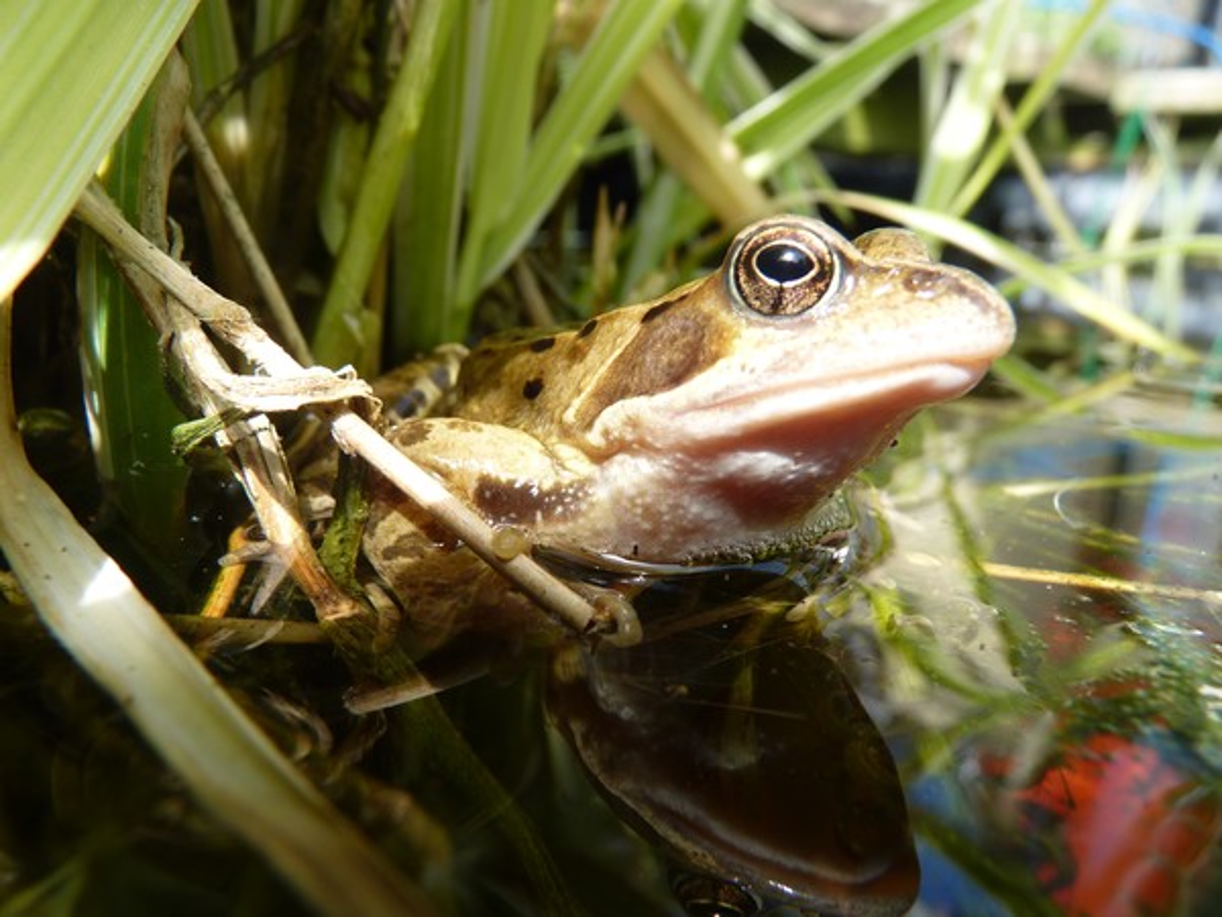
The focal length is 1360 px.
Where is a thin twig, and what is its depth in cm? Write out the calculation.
Pixel: (349, 420)
Endpoints: (80, 200), (630, 640)
Size in the image = √((630 - 80)² + (640 - 200)²) = 704 px
True size ≈ 4.7 cm
Distance = focal length × true size / size in the image = 1360 × 4.7 / 704 = 9.1 cm
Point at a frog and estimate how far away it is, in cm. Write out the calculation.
Pixel: (687, 416)
Endpoints: (369, 551), (992, 288)
Size in the image = √((992 - 369)² + (551 - 288)²) = 676 px
True size ≈ 5.2 cm
Distance = focal length × true size / size in the image = 1360 × 5.2 / 676 = 10.5 cm
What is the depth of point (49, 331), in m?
0.12
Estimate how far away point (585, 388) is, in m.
0.11
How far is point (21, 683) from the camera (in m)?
0.08
